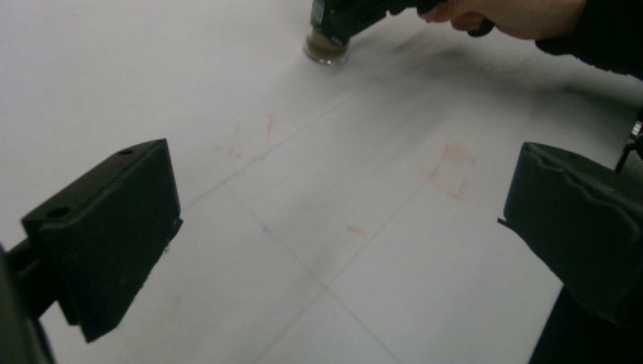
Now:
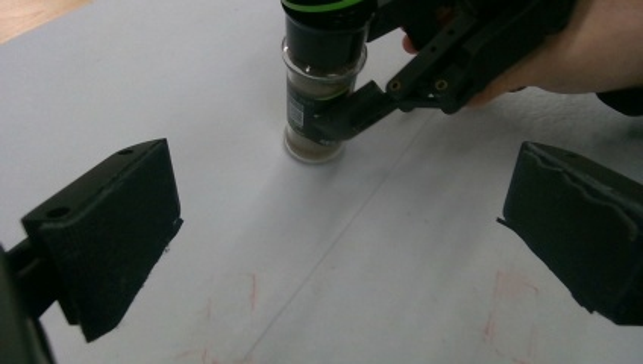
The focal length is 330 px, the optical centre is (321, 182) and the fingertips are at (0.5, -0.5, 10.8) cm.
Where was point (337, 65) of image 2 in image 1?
out of view
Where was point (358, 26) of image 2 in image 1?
out of view
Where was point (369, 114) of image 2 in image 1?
[369, 10]
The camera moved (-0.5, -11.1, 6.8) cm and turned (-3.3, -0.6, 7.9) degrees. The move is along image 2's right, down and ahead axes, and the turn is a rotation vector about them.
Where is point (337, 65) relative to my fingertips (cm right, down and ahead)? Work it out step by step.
Match in image 1: out of view, so can't triangulate
Depth by eye ≈ 14.9 cm
Right of the camera = (x − centre x) × depth / focal length = (337 − 321) × 14.9 / 330 = 0.7 cm
Down from the camera = (y − centre y) × depth / focal length = (65 − 182) × 14.9 / 330 = -5.3 cm
From the fingertips = (right, down, depth) − fingertips = (0.7, -5.3, 14.9) − (0.5, -0.5, 10.8) = (0.2, -4.8, 4.1) cm
Would closing now pinch that exact spot? no
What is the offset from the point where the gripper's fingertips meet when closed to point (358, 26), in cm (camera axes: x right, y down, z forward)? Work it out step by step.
Match in image 1: out of view, so can't triangulate
Depth by eye ≈ 13.4 cm
Right of the camera = (x − centre x) × depth / focal length = (358 − 321) × 13.4 / 330 = 1.5 cm
Down from the camera = (y − centre y) × depth / focal length = (26 − 182) × 13.4 / 330 = -6.3 cm
From the fingertips = (right, down, depth) − fingertips = (1.5, -6.3, 13.4) − (0.5, -0.5, 10.8) = (1.0, -5.8, 2.6) cm
Would closing now pinch that exact spot? no
